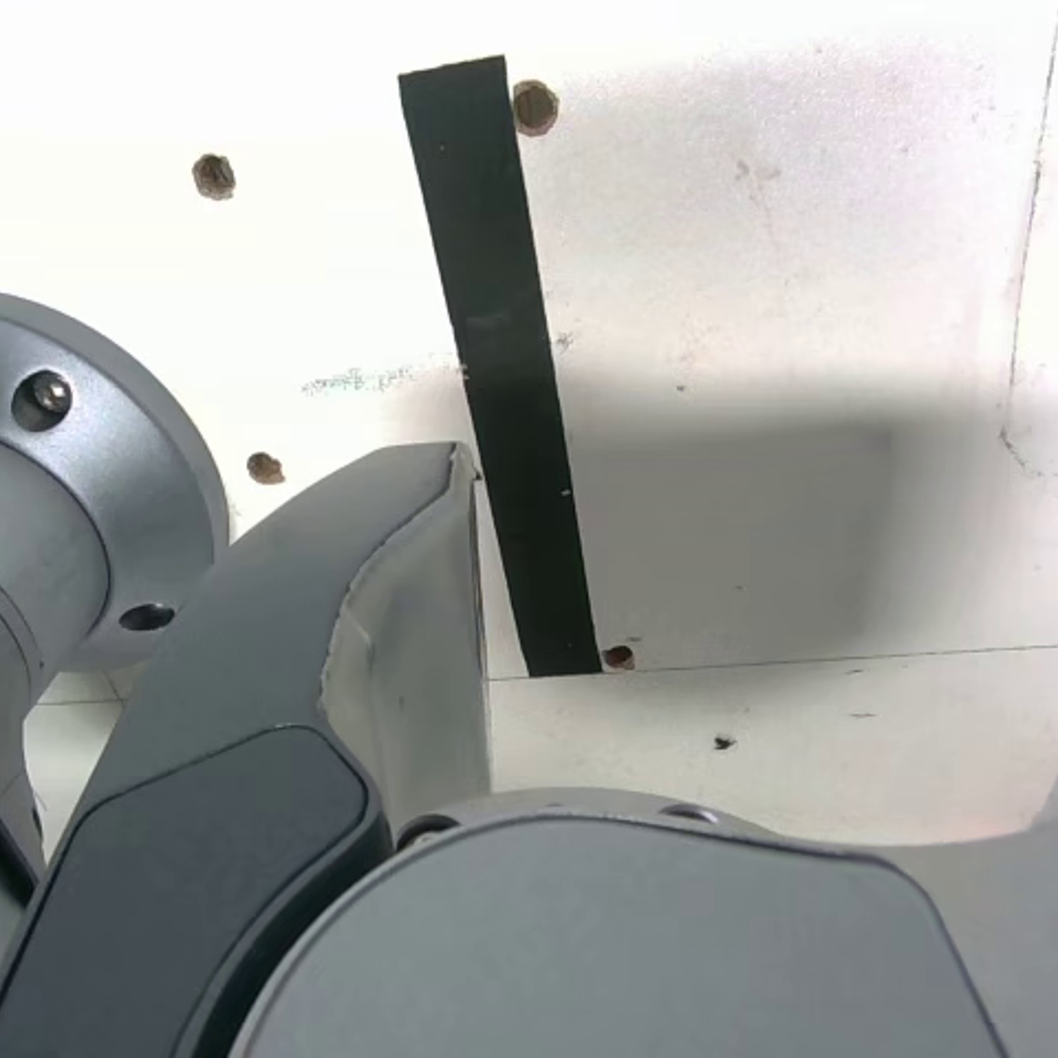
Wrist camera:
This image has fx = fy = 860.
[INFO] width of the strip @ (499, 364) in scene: 1.9 cm
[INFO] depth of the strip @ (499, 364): 18.6 cm
